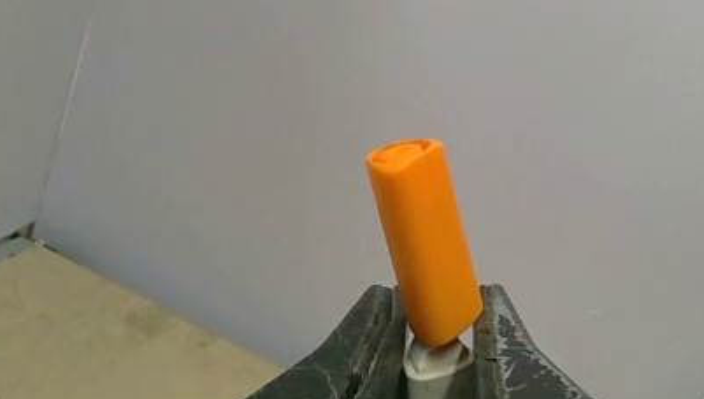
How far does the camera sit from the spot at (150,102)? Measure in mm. 805 millimetres
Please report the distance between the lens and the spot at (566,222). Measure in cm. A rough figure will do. 69 centimetres
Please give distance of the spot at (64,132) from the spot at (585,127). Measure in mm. 540 millimetres
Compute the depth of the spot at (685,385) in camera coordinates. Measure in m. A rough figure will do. 0.69 metres
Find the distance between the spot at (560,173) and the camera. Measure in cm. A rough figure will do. 68 centimetres
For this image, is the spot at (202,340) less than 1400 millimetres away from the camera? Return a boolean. True
